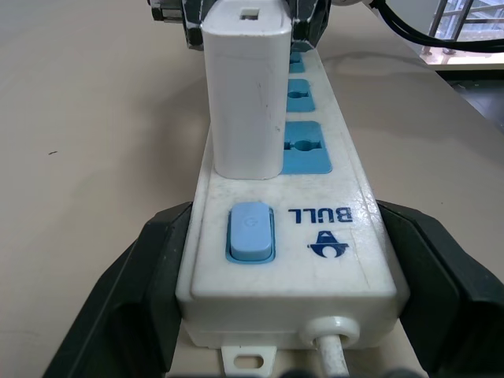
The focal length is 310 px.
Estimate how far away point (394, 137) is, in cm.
18.3
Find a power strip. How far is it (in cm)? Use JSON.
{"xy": [331, 279], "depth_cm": 7.4}
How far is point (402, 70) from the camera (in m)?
0.258
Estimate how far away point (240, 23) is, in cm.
7.7
